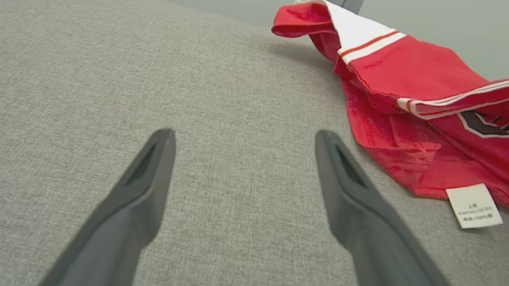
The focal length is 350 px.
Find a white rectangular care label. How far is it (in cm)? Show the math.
Position in the image: (470, 198)
Endpoints: (466, 187), (482, 226)
Size in pixels = sqrt((482 - 466)^2 + (226 - 187)^2) = 42 px
Real size ≈ 2.8 cm
Depth = focal length * real size / size in pixels = 350 * 2.8 / 42 = 23.3 cm
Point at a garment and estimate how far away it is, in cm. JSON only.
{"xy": [458, 130], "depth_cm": 26.1}
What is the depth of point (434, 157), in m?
0.249
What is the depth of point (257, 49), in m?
0.371
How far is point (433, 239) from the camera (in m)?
0.218
